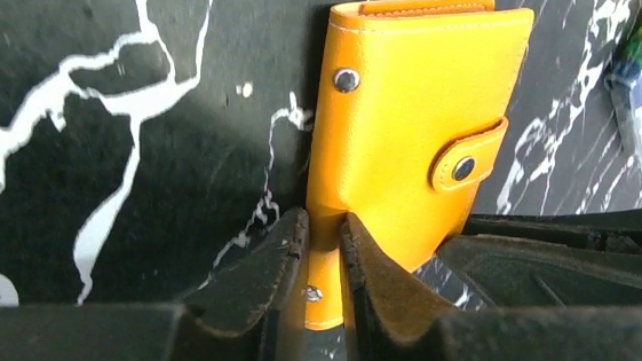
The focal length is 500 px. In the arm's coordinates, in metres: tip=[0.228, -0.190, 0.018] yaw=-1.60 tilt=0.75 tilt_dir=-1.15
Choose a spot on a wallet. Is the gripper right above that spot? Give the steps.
Wallet: pixel (423, 53)
Going straight down, the gripper lands at: (320, 213)
Offset right in the picture ≈ 0.027 m
Offset up in the picture ≈ 0.047 m
Picture right, in the arm's axes = (cos(yaw), sin(yaw)) = (cos(-1.60), sin(-1.60)) = (-0.029, -1.000)
Picture up, in the arm's axes = (-sin(yaw), cos(yaw)) = (1.000, -0.029)
Move = offset right * picture right + offset up * picture up = 0.027 * (-0.029, -1.000) + 0.047 * (1.000, -0.029) = (0.046, -0.028) m
Goal = tip + move = (0.228, -0.190) + (0.046, -0.028) = (0.274, -0.218) m
Length of the move = sqrt(0.046^2 + (-0.028)^2) = 0.054 m
Lined up (within 0.02 m)? 0.054 >= 0.02, so no
